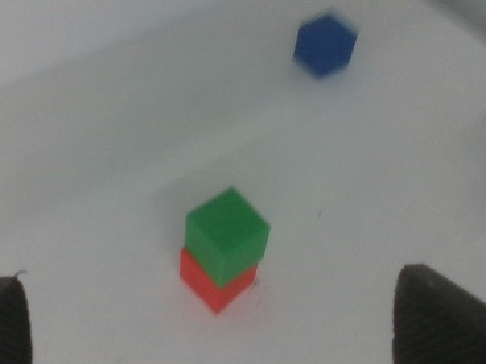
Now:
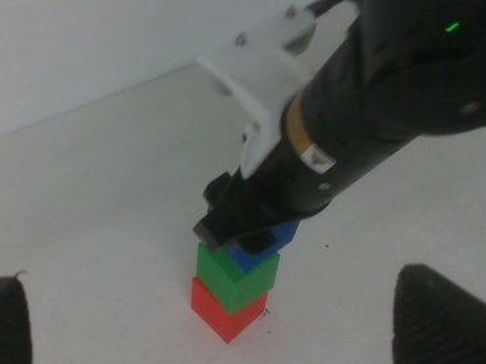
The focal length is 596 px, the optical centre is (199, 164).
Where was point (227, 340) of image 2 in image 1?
[216, 311]
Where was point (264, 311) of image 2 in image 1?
[255, 281]
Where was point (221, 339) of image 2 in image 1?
[210, 310]
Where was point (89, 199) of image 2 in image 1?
[76, 165]
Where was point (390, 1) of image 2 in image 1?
moved
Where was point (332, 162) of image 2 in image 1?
moved
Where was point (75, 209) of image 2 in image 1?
[62, 175]
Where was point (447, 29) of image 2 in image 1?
moved
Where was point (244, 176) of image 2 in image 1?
moved
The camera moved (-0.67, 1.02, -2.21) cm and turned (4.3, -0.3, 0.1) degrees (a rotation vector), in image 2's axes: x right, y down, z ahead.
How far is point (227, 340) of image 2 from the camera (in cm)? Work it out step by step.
Same point in image 1: (216, 311)
Lens distortion: small
With the camera's turn undone = (216, 311) rotated by (-4.3, 0.3, -0.1) degrees = (220, 359)
Disparity in y = 359 - 340 = 19 px
Pixels from centre = 359 - 164 = 195 px
Depth = (focal length * move down - pixels from centre * move ahead) / disparity = (596 * 1.02 - 195 * (-2.21)) / 19 = (607.92 - (-430.95)) / 19 = 1038.87 / 19 = 54.7 cm
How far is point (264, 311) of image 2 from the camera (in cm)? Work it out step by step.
Same point in image 1: (255, 281)
Lens distortion: small
With the camera's turn undone = (255, 281) rotated by (-4.3, 0.3, -0.1) degrees = (259, 328)
Disparity in y = 328 - 311 = 17 px
Pixels from centre = 328 - 164 = 164 px
Depth = (focal length * move down - pixels from centre * move ahead) / disparity = (596 * 1.02 - 164 * (-2.21)) / 17 = (607.92 - (-362.44)) / 17 = 970.36 / 17 = 57.1 cm
